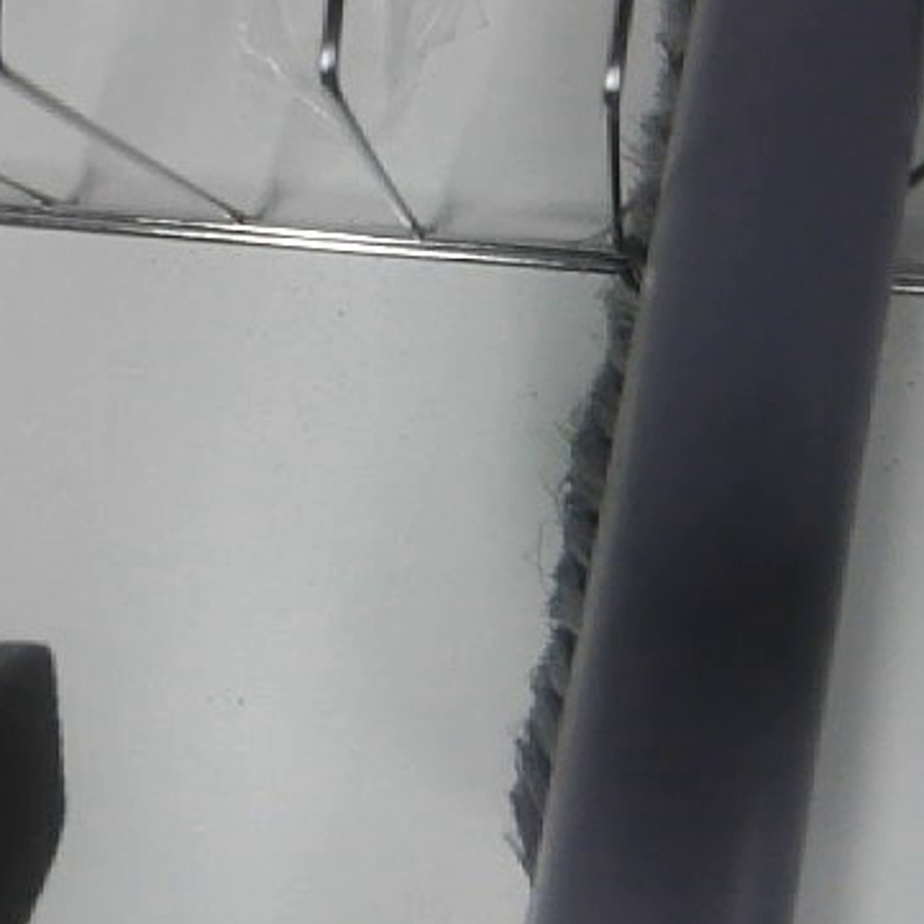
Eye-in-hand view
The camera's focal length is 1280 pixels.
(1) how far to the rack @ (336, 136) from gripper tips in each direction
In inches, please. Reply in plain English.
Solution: The arm brings its fingertips to the rack @ (336, 136) by translating the gripper 1.5 inches to the left, 1.2 inches up and 6.1 inches forward.
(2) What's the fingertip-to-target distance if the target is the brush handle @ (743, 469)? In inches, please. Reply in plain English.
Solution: Right now, the brush handle @ (743, 469) is 1.7 inches from the gripper tips.
